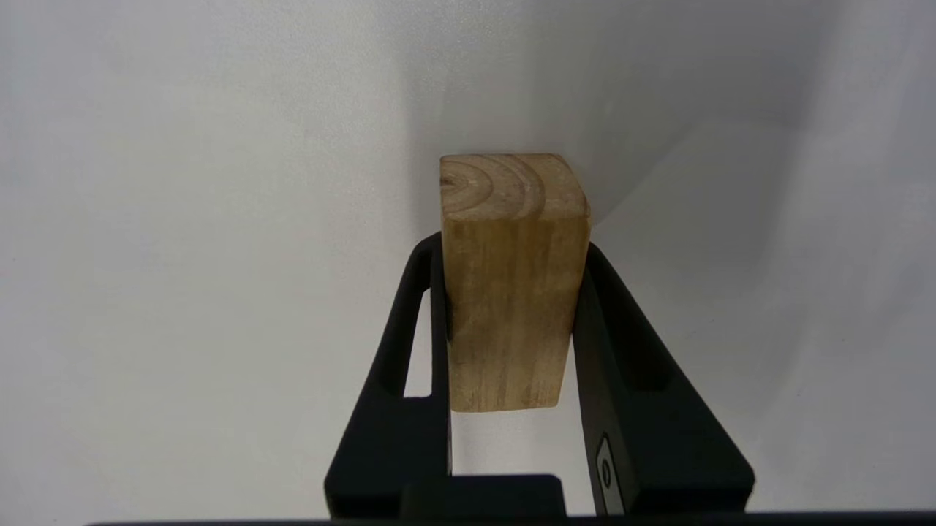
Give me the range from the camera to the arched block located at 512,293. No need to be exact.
9 cm
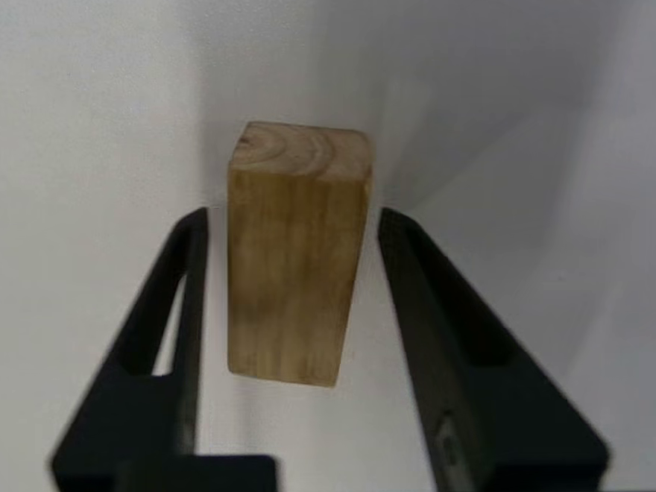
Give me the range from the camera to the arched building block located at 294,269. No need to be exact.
11 cm
